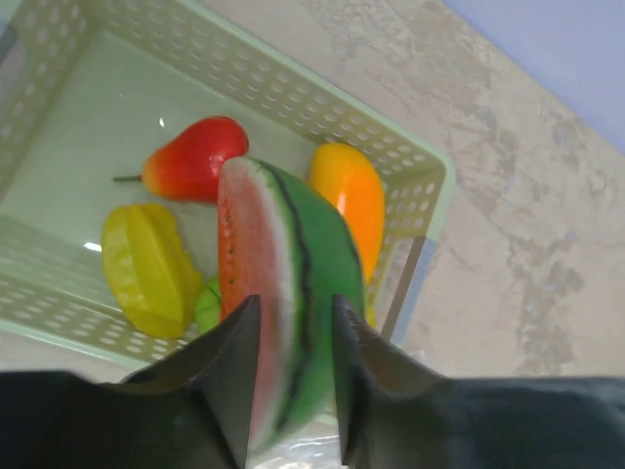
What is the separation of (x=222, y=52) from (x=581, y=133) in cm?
43.6

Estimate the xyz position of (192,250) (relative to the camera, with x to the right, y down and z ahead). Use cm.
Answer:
(-9.8, 1.0, 29.9)

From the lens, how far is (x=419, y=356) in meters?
0.09

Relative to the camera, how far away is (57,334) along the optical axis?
0.657ft

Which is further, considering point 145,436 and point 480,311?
point 480,311

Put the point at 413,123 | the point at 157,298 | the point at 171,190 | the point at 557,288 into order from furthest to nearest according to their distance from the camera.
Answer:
the point at 557,288 → the point at 413,123 → the point at 171,190 → the point at 157,298

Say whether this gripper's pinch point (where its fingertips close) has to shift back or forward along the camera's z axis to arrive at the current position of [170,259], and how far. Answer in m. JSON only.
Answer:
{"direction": "forward", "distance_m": 0.096}

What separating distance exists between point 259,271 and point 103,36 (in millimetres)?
231

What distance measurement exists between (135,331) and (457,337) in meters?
0.30

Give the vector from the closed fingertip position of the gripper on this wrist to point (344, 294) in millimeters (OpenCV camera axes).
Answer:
(19, -2, 8)

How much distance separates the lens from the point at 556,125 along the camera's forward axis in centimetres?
44.3

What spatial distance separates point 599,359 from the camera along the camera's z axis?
1.494 ft

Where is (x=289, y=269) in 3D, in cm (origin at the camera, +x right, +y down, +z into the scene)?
(-1.1, 1.2, 14.5)

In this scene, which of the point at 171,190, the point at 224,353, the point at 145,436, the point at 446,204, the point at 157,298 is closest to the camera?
the point at 145,436

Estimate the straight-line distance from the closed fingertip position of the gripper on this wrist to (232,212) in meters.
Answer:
0.07

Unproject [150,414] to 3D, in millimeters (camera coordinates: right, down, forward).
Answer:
(-27, 29, 61)

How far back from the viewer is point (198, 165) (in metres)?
0.25

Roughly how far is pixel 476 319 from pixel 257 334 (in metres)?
0.32

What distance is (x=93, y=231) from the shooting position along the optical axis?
27.6cm

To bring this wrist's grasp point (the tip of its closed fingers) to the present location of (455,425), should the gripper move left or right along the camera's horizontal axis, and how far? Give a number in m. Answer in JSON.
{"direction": "right", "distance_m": 0.025}

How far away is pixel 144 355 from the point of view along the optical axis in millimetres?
221

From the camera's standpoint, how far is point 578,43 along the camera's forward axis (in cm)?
38.3

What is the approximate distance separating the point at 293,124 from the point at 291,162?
32mm

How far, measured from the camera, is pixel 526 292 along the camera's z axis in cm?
42.0

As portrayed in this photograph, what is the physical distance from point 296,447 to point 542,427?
0.34 m

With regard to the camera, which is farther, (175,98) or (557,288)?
(557,288)
